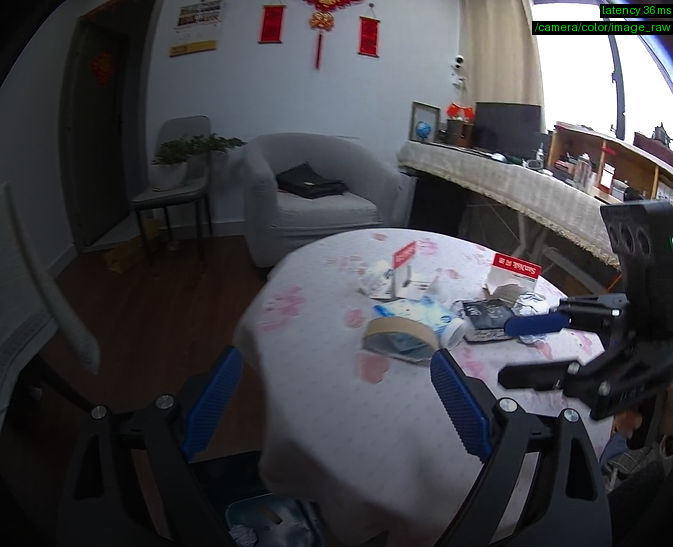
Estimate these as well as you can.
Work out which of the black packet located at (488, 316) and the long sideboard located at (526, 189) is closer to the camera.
black packet
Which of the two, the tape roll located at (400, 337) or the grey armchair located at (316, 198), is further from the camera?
grey armchair
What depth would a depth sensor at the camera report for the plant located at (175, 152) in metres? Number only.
0.940
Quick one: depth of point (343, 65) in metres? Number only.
1.220
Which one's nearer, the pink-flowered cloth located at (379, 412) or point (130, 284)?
pink-flowered cloth located at (379, 412)
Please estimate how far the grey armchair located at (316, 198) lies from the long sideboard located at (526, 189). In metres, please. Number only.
0.954
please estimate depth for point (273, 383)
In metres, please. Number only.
0.181
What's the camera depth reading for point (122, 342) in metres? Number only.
0.761
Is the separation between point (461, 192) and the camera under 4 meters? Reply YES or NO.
YES
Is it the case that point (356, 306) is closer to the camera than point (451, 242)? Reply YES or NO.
YES
